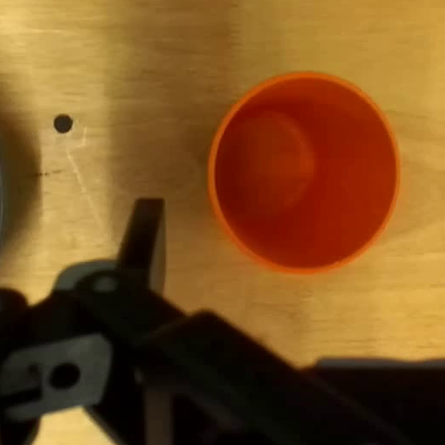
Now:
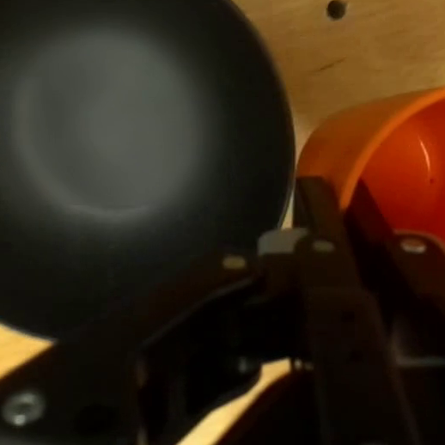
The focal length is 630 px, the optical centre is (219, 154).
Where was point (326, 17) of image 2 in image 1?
[53, 128]
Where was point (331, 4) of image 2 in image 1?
[59, 117]
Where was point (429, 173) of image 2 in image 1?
hidden
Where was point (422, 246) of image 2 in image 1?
on the gripper
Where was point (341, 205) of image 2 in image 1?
on the gripper
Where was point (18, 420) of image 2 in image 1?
on the gripper
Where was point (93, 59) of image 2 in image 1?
out of view
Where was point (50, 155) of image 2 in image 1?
out of view
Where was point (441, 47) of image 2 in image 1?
[152, 180]
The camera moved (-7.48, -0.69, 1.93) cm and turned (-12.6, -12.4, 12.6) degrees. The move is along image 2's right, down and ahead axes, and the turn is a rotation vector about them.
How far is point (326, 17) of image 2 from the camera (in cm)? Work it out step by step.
In image 1: (53, 128)
Lens distortion: small
Without the rotation = (53, 128) rotated by (12.6, 12.4, -12.6) degrees = (173, 12)
Disparity in x = 173 - 326 = -153 px
Pixels from centre = 173 - 219 = -46 px
Depth = (focal length * move right - pixels from centre * move ahead) / disparity = (630 * (-7.48) - (-46) * 1.93) / (-153) = (-4712.4 - (-88.78)) / (-153) = -4623.62 / (-153) = 30.2 cm
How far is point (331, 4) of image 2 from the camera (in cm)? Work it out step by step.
In image 1: (59, 117)
Lens distortion: small
Without the rotation = (59, 117) rotated by (12.6, 12.4, -12.6) degrees = (176, 0)
Disparity in x = 176 - 331 = -155 px
Pixels from centre = 176 - 219 = -43 px
Depth = (focal length * move right - pixels from centre * move ahead) / disparity = (630 * (-7.48) - (-43) * 1.93) / (-155) = (-4712.4 - (-82.99)) / (-155) = -4629.41 / (-155) = 29.9 cm
